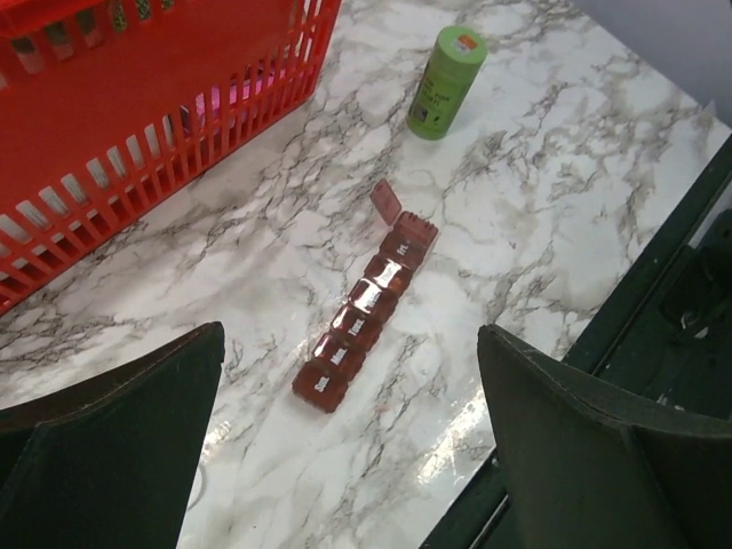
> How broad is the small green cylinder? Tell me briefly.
Maybe 46mm.
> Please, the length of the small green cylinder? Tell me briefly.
113mm end to end.
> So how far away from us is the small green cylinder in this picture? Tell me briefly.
Close to 427mm.
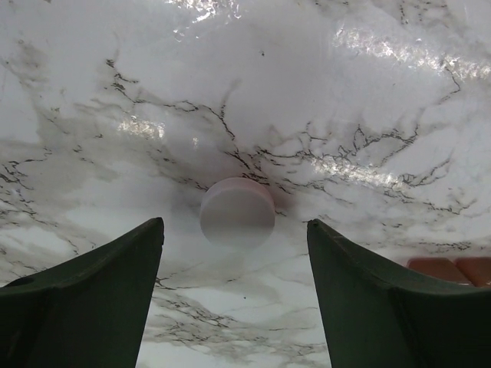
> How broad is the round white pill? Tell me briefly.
Maybe 38mm.
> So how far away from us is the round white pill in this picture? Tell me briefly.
Close to 152mm.
